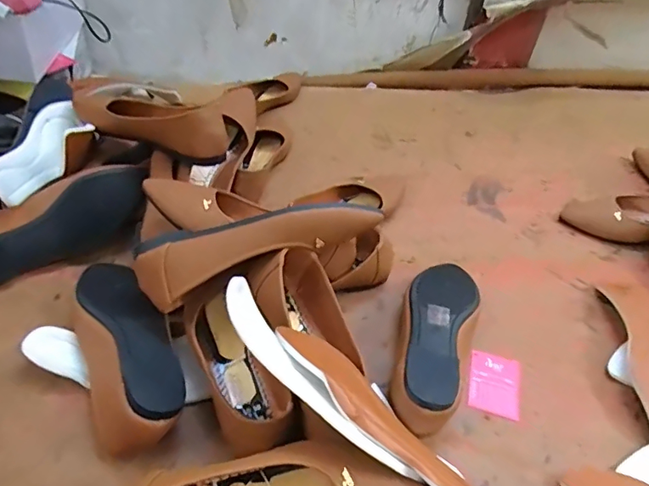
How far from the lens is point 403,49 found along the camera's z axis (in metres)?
1.030

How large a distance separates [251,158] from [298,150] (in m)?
0.086

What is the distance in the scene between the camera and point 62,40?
2.555 feet

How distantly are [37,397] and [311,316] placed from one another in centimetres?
28.0

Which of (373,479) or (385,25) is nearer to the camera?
(373,479)

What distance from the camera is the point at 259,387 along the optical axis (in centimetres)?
49.0

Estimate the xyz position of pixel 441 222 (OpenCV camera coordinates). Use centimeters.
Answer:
(17.7, -3.2, 74.4)

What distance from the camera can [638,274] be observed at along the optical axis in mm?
675

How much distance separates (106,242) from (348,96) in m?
0.588

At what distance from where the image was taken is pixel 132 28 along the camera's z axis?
0.946m

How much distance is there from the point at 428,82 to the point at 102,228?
29.94 inches

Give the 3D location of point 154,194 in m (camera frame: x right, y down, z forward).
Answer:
(-0.190, -0.055, 0.548)

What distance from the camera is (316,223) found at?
18.21 inches

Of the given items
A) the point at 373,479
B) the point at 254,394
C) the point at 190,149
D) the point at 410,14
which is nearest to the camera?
the point at 373,479

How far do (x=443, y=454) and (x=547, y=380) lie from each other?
0.161 m

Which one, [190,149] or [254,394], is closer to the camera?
[254,394]

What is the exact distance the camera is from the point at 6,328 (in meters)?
0.528

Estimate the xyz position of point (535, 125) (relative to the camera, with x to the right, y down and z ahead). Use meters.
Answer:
(0.417, -0.232, 0.969)

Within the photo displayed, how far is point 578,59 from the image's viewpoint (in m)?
1.097

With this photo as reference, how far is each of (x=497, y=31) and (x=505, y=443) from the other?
0.852 meters

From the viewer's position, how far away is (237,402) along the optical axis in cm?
48.3

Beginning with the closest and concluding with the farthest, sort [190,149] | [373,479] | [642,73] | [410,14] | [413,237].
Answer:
[373,479] → [190,149] → [413,237] → [410,14] → [642,73]

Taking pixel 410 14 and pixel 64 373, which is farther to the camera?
pixel 410 14
